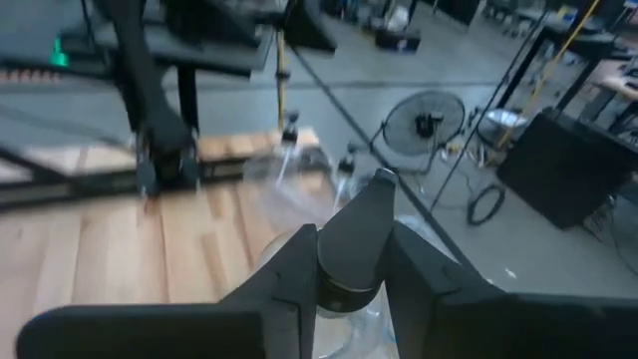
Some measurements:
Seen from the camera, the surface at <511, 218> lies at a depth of 215.5 cm.
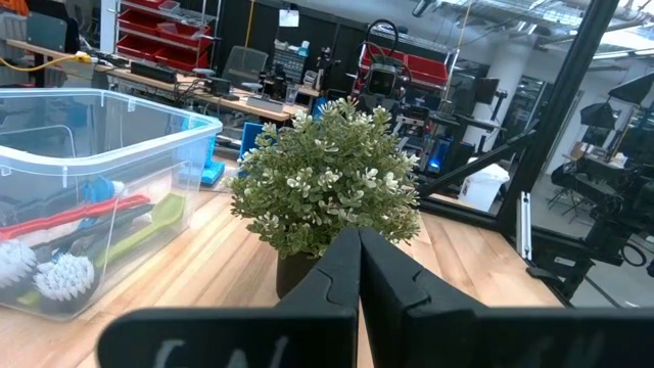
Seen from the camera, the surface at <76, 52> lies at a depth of 217.3 cm.
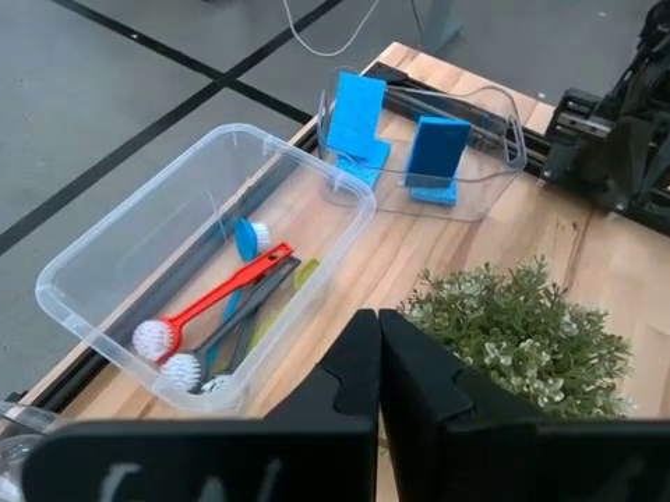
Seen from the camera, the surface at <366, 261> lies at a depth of 56.4 cm.
